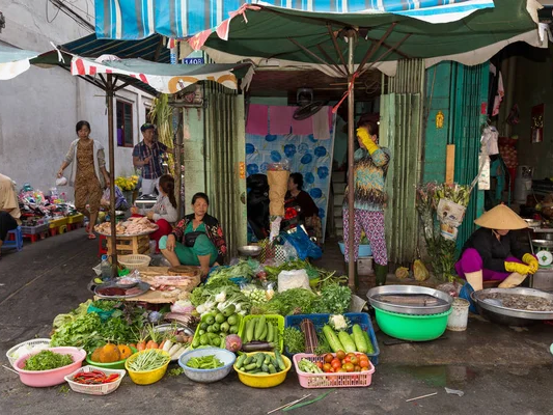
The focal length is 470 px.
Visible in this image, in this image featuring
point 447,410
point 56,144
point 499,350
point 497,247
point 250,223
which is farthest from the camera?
point 56,144

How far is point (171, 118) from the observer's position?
7.21 meters

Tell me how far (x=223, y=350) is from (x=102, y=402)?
99cm

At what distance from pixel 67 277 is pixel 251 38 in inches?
166

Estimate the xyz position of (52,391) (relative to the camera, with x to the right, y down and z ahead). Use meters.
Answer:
(-1.72, 1.41, 3.57)

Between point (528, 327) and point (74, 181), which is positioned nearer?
point (528, 327)

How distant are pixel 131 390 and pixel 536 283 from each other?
4752 mm

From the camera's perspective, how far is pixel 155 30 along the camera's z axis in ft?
15.9

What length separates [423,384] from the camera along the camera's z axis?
145 inches

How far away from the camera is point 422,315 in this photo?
14.0ft

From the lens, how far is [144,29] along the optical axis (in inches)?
191

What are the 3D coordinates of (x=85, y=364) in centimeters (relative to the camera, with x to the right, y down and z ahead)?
(-160, 132, 391)

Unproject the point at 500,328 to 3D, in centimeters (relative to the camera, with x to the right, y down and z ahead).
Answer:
(228, 123, 478)

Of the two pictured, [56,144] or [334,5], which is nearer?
[334,5]

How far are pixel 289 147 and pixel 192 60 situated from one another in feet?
9.86

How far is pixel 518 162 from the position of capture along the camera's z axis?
10.3 metres

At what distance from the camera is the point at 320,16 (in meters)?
3.84

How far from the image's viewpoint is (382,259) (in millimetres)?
5822

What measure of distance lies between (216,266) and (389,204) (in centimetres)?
266

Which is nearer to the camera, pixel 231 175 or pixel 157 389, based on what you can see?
pixel 157 389

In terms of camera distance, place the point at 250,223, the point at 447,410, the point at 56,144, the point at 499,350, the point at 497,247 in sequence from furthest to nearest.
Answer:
the point at 56,144, the point at 250,223, the point at 497,247, the point at 499,350, the point at 447,410

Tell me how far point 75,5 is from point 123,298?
38.3ft

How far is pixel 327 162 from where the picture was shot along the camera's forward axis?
920 cm
